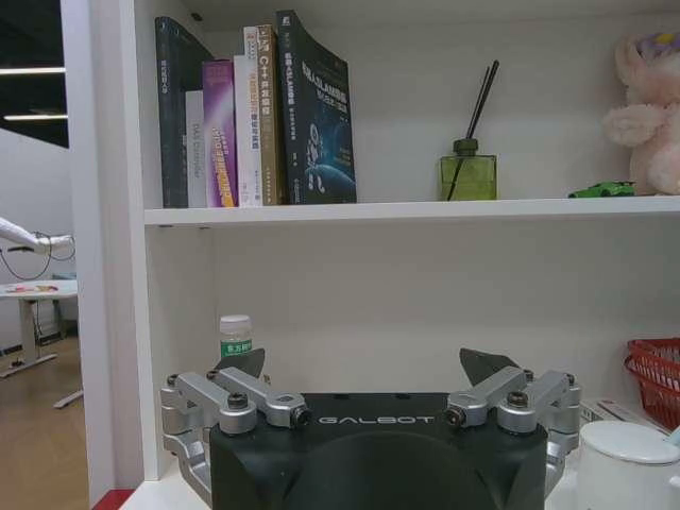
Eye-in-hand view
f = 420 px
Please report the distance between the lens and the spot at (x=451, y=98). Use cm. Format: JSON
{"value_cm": 71.1}
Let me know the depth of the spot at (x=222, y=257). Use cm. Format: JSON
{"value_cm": 74.5}
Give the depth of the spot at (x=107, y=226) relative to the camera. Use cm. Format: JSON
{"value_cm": 75.9}
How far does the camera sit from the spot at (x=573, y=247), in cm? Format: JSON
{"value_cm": 71.6}
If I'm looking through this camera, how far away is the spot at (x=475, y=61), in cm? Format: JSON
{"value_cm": 70.4}
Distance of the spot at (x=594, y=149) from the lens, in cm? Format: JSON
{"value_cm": 70.5}
